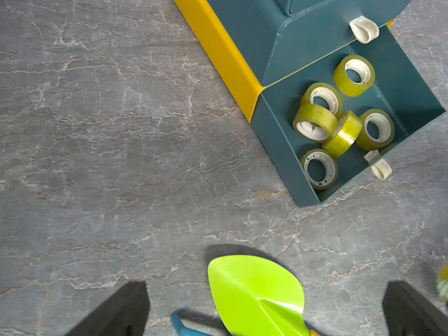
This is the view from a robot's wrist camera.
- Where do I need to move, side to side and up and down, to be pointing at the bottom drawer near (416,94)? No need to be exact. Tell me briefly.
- Approximately 18 centimetres right and 1 centimetre up.
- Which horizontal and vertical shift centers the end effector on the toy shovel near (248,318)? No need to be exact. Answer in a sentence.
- Correction is 1 centimetre left and 15 centimetres down.
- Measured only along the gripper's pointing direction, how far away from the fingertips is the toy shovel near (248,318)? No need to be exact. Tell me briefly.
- Around 8 centimetres to go.
